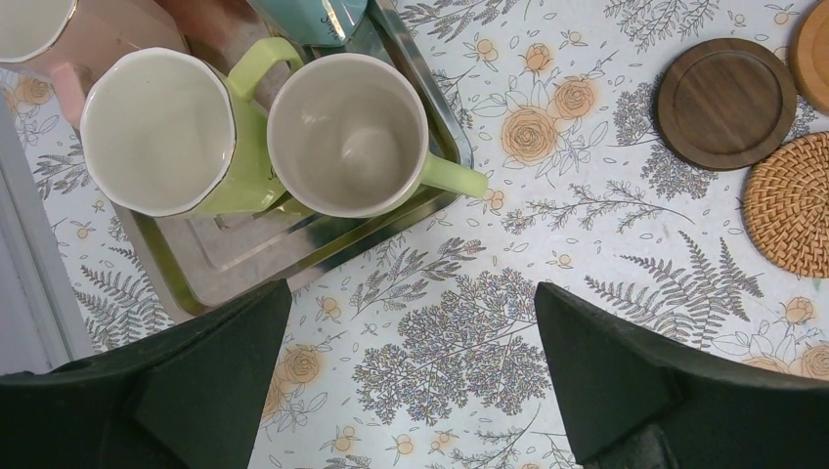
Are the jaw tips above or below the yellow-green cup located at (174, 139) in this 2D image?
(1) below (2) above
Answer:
(1)
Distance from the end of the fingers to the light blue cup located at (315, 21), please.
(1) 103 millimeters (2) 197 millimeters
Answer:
(2)
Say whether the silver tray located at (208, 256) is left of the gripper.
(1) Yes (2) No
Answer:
(1)
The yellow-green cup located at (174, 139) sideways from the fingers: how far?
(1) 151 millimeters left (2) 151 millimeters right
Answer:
(1)
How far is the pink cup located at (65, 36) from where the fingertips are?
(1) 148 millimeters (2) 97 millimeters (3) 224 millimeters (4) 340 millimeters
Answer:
(3)
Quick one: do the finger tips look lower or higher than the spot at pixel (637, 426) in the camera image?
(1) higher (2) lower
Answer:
(1)
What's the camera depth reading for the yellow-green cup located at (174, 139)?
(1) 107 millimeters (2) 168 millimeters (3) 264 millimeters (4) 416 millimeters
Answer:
(3)
